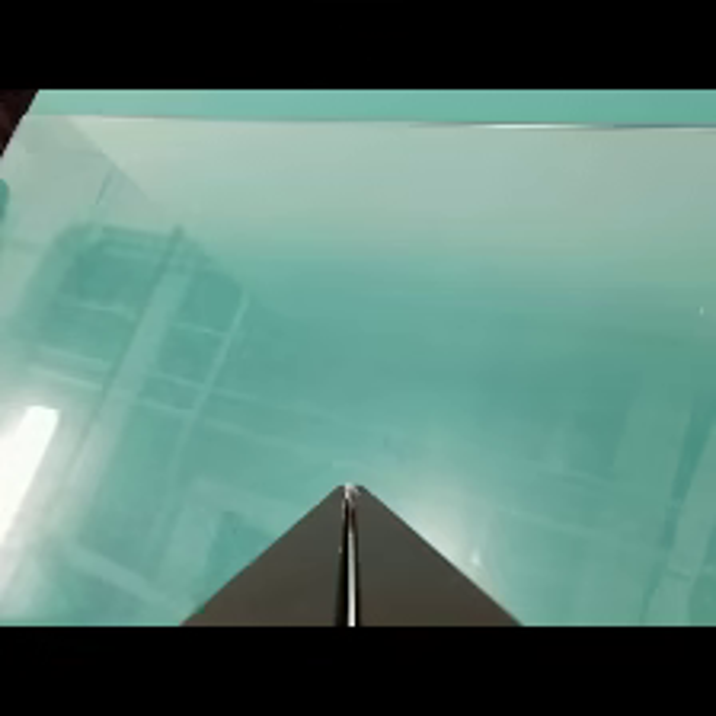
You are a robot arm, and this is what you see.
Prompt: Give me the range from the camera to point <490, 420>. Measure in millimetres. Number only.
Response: 541

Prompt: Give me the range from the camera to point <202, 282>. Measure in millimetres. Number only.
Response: 709

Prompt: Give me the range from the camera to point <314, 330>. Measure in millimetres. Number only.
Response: 635

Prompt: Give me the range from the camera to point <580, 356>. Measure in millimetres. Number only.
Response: 531

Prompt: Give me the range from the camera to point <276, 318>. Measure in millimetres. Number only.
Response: 657

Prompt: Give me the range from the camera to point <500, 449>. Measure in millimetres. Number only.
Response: 531

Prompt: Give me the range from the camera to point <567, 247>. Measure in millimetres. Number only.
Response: 567

